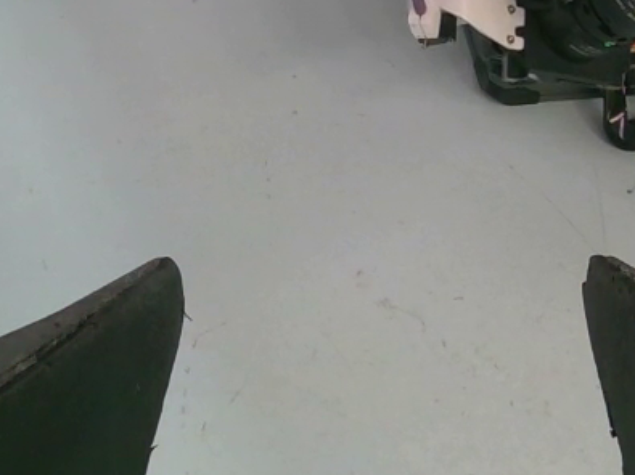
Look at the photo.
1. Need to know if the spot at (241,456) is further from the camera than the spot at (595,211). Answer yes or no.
no
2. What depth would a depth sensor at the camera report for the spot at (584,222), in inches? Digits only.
21.6
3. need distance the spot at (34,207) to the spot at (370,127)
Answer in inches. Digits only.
10.7
